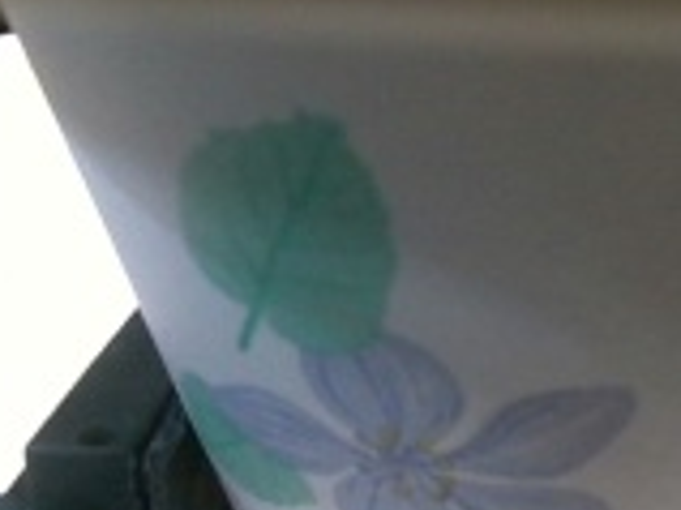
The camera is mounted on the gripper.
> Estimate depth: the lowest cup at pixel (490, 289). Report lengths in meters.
Roughly 0.048 m.
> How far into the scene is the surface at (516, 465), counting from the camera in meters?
Roughly 0.055 m.
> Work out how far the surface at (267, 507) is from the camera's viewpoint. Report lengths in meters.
Roughly 0.069 m.
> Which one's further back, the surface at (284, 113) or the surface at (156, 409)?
The surface at (156, 409).
